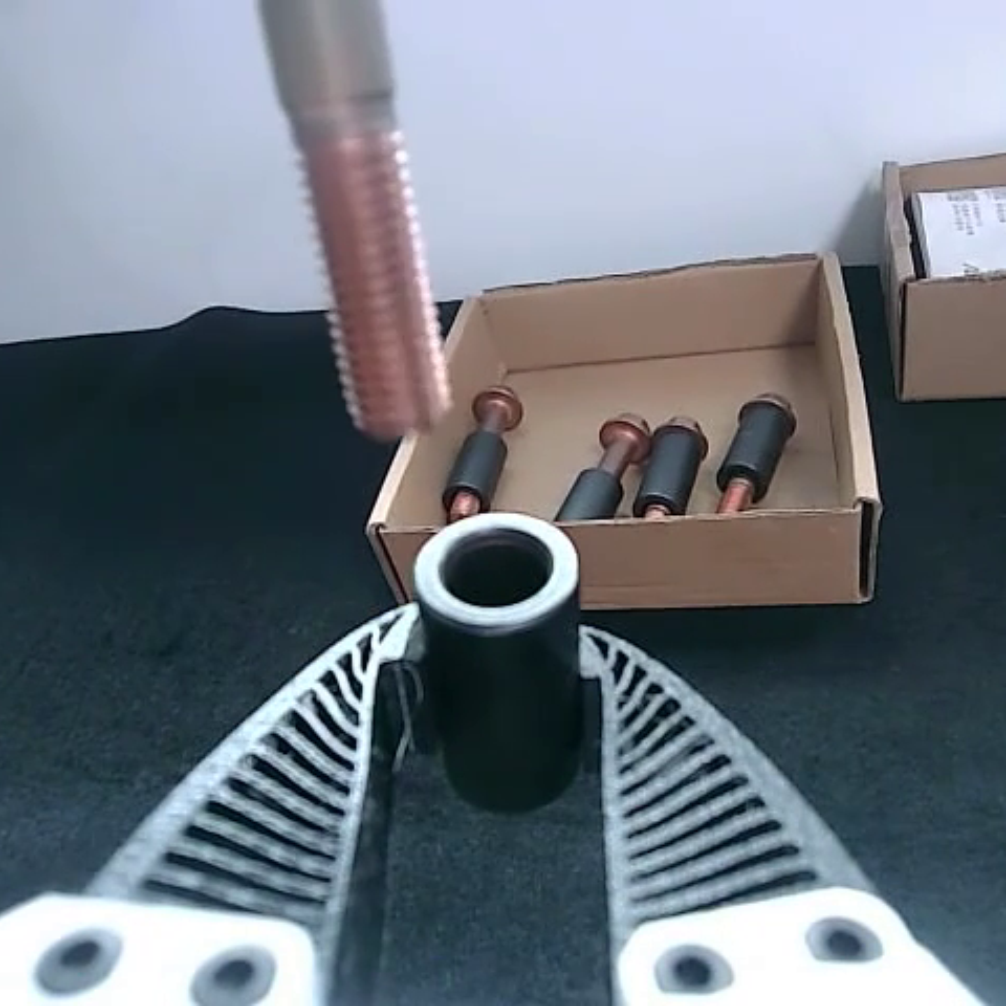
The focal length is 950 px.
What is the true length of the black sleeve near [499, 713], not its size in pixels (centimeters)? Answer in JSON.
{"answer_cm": 4.1}

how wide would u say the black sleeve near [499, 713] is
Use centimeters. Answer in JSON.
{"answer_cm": 2.0}

